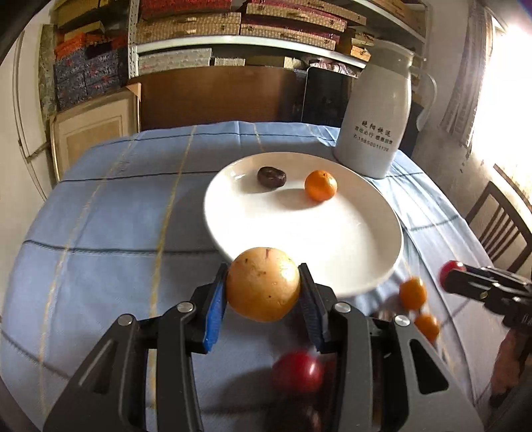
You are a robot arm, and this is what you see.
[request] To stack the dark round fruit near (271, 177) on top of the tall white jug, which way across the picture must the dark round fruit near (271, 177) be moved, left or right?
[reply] Right
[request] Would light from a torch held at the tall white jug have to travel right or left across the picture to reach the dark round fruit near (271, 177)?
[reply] Left
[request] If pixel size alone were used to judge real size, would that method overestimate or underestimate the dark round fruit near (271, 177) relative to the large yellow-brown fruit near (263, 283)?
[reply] Underestimate
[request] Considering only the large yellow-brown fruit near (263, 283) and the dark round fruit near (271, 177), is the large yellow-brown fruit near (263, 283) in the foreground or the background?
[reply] The foreground
